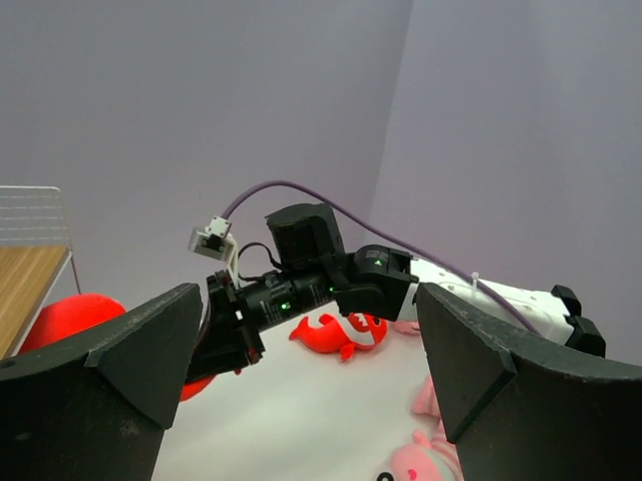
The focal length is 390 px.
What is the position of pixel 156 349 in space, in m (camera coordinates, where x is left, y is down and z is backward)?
(0.047, 0.029, -0.111)

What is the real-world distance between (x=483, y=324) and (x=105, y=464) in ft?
0.31

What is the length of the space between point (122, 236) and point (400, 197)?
2.303ft

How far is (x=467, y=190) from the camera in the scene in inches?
36.67

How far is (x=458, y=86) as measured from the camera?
0.88 m

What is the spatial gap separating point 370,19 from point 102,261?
0.76 m

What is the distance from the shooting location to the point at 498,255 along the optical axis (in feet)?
2.99

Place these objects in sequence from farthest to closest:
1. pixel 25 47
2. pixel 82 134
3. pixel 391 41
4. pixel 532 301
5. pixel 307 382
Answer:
pixel 391 41
pixel 307 382
pixel 82 134
pixel 25 47
pixel 532 301

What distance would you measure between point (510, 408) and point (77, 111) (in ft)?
2.35

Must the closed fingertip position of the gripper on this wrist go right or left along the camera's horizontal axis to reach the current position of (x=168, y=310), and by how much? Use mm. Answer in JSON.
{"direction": "left", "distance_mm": 41}

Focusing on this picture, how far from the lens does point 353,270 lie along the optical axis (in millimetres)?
437

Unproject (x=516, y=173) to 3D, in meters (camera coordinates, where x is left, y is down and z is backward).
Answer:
(-0.411, -0.155, -0.834)

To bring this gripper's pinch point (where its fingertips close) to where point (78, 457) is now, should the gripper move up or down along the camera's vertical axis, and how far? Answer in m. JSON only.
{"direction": "down", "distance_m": 0.026}

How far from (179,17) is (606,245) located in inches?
33.86

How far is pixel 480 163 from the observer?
2.914ft

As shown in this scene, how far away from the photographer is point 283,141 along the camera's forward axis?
2.868 feet

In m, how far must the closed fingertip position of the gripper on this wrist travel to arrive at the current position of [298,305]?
0.30

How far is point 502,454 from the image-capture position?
81 millimetres

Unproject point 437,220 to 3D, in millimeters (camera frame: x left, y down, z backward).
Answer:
(-296, -66, -1018)

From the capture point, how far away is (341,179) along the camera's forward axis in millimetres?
1051

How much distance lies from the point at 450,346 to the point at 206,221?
79.4cm

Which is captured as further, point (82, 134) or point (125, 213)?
point (125, 213)

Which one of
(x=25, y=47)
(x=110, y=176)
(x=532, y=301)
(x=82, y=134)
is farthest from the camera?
(x=110, y=176)

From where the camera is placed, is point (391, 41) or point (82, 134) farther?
point (391, 41)

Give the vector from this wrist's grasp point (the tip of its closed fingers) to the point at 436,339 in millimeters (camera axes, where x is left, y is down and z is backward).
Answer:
(-43, 14, 22)

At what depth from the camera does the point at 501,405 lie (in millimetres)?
82

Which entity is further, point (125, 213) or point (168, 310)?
point (125, 213)
